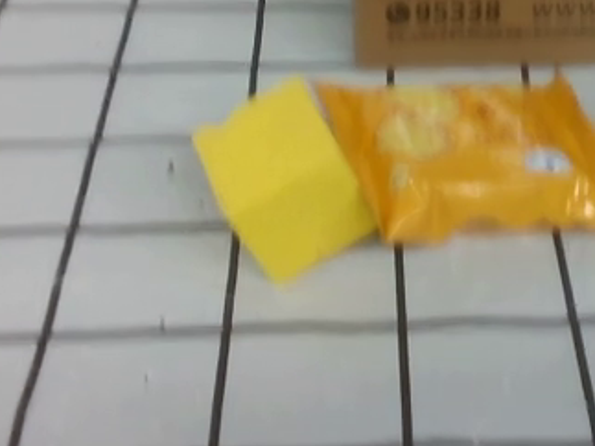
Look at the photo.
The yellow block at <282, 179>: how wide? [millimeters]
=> 37 millimeters
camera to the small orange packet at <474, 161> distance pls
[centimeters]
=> 32.8 centimeters, roughly.
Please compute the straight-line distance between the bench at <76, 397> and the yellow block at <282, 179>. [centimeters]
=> Just about 7.8 centimeters.
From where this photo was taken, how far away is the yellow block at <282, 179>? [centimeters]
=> Roughly 30.6 centimeters.
